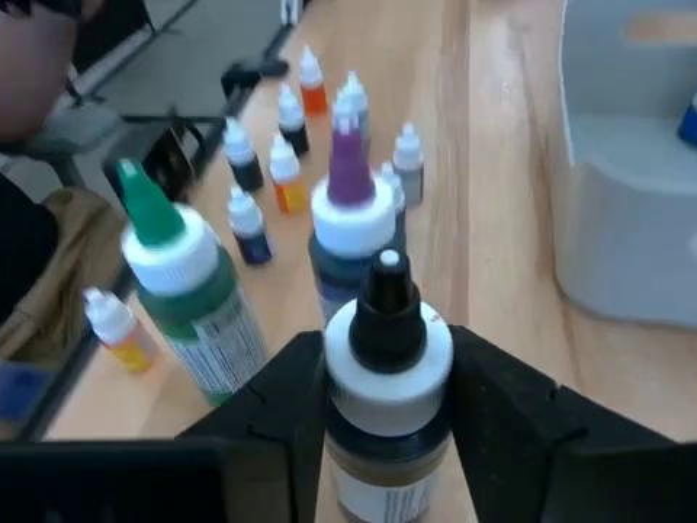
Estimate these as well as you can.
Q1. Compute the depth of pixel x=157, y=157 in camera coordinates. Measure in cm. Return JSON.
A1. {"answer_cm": 27.8}

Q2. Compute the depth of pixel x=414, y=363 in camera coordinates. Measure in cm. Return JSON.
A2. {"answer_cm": 9.3}

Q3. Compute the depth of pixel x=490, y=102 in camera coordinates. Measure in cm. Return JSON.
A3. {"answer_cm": 36.2}

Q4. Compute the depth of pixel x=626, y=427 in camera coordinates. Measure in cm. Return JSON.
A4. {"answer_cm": 6.3}

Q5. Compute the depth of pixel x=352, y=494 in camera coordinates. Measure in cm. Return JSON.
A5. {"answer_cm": 11.6}

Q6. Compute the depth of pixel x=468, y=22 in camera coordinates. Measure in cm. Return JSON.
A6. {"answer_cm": 46.6}

